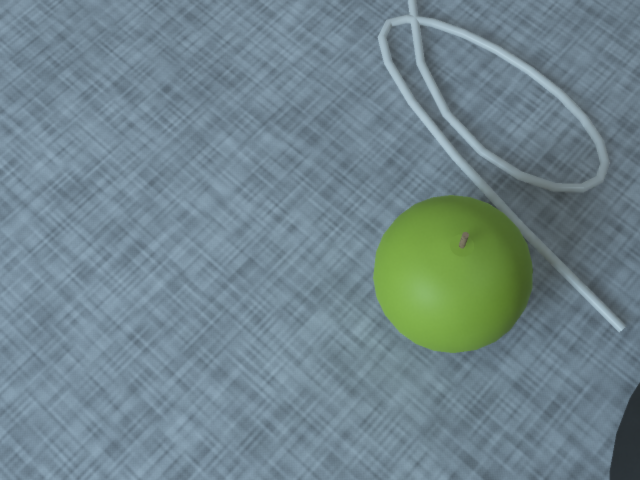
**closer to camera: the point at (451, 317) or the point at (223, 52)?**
point at (451, 317)

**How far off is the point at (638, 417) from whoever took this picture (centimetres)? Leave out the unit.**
34.1

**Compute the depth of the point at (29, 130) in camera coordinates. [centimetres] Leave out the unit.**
43.2

